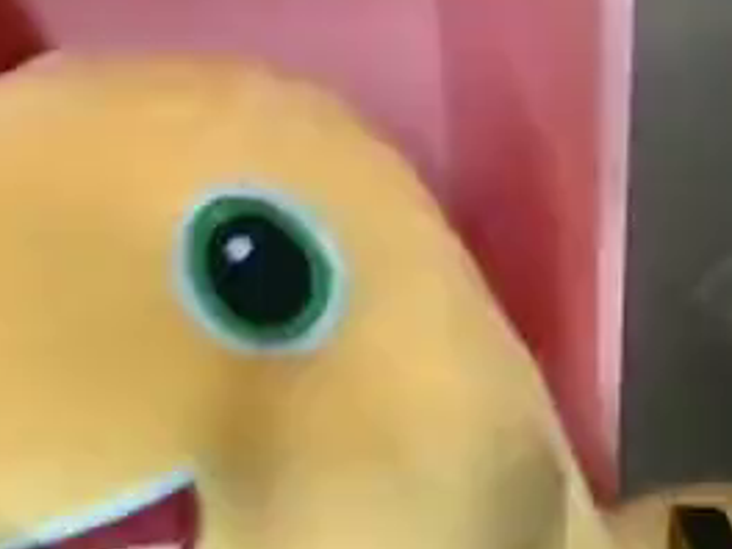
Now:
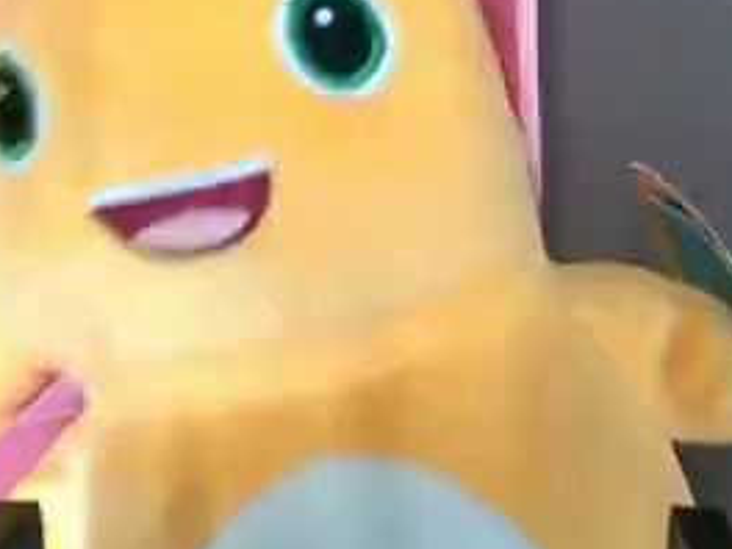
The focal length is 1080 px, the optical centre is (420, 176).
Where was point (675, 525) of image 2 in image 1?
on the gripper
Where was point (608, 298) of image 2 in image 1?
out of view
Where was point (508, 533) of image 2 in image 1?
out of view
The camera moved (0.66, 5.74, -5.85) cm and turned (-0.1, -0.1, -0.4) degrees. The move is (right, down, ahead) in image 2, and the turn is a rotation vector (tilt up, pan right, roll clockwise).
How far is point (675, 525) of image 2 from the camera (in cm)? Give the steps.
Same point in image 1: it moves with the camera, so can't triangulate
Estimated depth ≈ 13.4 cm
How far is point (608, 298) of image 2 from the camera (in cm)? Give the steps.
Same point in image 1: out of view, so can't triangulate
Estimated depth ≈ 24.0 cm
